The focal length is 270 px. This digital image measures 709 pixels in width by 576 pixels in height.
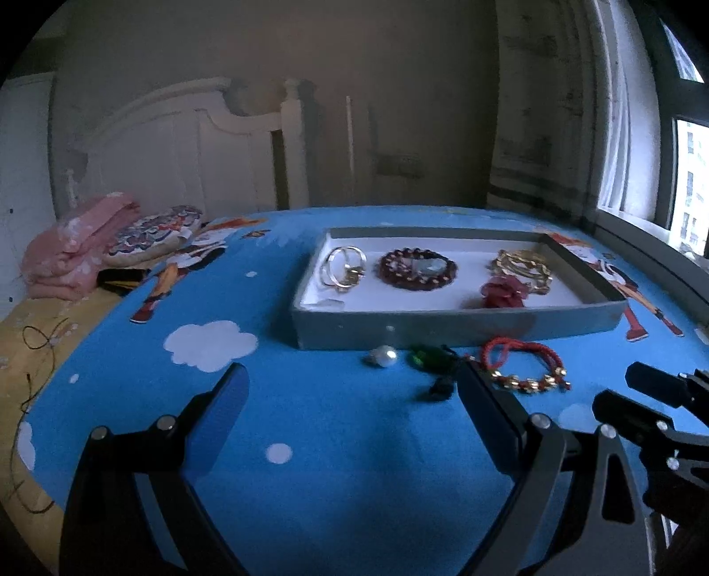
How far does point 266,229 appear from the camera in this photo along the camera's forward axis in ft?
1.397

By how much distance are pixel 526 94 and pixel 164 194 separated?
139.5 centimetres

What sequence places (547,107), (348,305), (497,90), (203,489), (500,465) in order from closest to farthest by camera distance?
(500,465)
(203,489)
(348,305)
(547,107)
(497,90)

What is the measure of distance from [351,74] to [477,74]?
1.564 ft

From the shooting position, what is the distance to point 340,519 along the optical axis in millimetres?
88

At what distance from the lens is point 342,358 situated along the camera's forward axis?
0.585 ft

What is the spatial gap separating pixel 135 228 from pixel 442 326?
2.938 feet

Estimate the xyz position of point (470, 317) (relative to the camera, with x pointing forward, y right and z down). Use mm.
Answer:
(164, 75, 17)

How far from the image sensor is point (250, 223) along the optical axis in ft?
1.519

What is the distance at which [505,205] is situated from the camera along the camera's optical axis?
683 mm

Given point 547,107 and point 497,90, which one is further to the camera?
point 497,90

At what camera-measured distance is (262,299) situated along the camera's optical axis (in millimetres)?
247

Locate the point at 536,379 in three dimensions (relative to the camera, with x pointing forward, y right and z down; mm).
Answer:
(145, 121, 58)

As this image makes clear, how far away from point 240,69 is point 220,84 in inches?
3.83

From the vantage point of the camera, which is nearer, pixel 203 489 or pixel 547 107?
pixel 203 489

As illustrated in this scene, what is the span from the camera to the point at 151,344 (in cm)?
18.9

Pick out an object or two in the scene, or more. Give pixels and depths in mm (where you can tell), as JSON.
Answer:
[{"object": "dark bead bracelet", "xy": [417, 268]}, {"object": "tray", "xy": [461, 328], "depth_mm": 170}, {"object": "red flower", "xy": [505, 290], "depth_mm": 197}, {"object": "red cord bracelet", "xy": [525, 366]}, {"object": "silver ring", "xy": [344, 268]}, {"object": "green stone", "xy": [428, 357], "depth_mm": 168}]

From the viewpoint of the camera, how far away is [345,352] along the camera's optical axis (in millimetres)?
184
